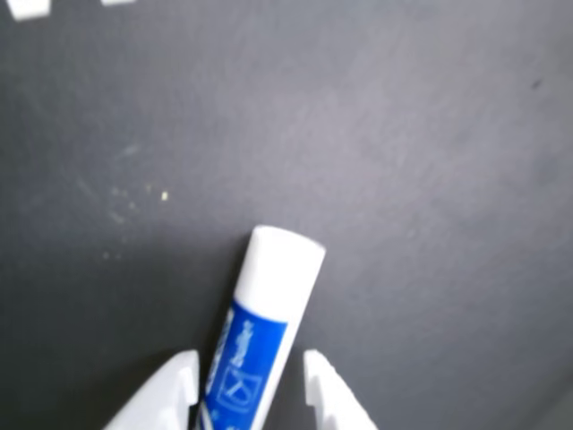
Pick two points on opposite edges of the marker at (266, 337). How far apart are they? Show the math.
True size ≈ 1.8 cm
Edge pixels: (223, 324), (291, 345)
Apparent size = √((291 - 223)² + (345 - 324)²) = 71 px
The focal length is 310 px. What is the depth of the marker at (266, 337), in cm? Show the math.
Distance = focal length × true size / apparent size = 310 × 1.8 / 71 = 7.9 cm
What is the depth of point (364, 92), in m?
0.08
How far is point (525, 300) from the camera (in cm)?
9.5
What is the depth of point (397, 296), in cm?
9.1
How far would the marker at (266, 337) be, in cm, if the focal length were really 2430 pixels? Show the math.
Distance = focal length × true size / apparent size = 2430 × 1.8 / 71 = 61.6 cm
